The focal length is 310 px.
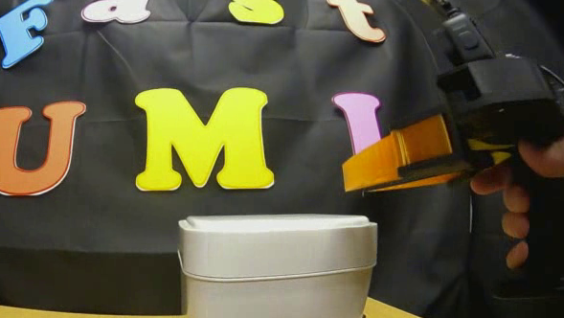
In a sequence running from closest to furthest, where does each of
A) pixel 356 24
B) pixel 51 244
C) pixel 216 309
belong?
pixel 216 309 < pixel 51 244 < pixel 356 24

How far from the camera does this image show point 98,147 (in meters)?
0.621

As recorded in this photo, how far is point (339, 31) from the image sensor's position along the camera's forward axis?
0.962 metres

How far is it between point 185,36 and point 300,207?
610 mm

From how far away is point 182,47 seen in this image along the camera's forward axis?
2.557 feet

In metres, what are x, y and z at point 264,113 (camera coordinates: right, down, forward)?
(-0.039, -0.134, 0.799)

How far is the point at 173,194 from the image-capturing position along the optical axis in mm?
647

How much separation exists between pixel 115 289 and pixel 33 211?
0.929 ft

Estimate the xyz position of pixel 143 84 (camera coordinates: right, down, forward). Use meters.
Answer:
(-0.338, -0.231, 0.717)

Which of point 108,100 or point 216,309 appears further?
point 108,100

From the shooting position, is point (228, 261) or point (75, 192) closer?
point (228, 261)

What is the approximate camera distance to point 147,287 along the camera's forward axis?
0.544 m

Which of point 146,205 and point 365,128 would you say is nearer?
point 146,205

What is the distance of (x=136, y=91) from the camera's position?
0.705 metres

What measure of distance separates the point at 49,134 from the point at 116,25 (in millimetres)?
431

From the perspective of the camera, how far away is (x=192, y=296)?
0.213 meters

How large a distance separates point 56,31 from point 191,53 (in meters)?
0.436

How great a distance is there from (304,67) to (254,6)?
0.297m

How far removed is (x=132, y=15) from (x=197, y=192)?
64.7 centimetres

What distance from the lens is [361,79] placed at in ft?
3.019

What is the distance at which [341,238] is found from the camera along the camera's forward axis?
0.249m

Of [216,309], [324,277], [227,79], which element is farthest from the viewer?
[227,79]

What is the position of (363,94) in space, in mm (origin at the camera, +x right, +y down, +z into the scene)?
(259, -221, 890)
